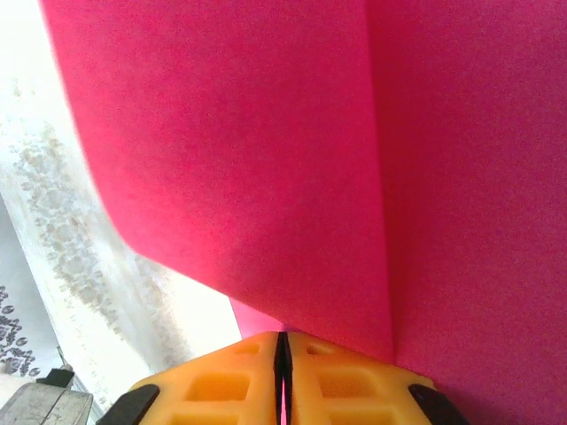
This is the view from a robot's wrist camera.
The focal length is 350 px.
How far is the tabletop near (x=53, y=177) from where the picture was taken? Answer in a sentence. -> That's 23 cm.
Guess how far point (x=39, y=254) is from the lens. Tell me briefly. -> Estimated at 39 cm.
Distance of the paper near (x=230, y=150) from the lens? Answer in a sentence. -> The paper near (x=230, y=150) sits about 8 cm away.
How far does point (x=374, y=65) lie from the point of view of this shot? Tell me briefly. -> Somewhere near 5 cm.
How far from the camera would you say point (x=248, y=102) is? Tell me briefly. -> Looks like 8 cm.
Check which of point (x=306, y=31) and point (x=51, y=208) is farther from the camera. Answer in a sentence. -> That would be point (x=51, y=208).
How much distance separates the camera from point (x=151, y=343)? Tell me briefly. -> 19 cm, roughly.
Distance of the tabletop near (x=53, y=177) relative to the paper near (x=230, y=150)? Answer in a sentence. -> They're about 20 cm apart.
